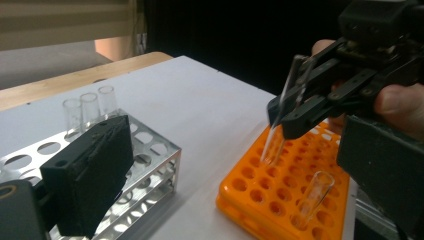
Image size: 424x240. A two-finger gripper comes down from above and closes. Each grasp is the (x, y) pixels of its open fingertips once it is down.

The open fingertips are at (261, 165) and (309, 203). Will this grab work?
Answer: No

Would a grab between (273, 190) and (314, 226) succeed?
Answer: No

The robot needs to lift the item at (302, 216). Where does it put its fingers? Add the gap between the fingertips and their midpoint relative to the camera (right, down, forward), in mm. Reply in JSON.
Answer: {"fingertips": [[294, 183], [331, 214]], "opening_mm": 38, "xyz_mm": [89, 70, 192]}

